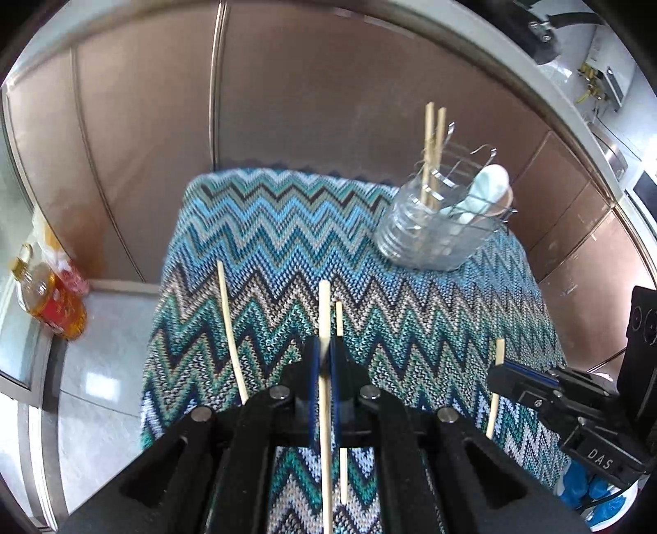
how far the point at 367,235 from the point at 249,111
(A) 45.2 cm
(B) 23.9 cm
(B)
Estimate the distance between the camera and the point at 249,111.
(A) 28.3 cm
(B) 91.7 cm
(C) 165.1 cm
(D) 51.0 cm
(A)
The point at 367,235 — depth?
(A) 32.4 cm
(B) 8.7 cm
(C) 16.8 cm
(A)
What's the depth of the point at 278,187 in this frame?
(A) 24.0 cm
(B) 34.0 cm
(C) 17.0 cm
(B)
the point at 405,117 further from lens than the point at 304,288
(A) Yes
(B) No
(A)
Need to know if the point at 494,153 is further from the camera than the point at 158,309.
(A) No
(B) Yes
(B)
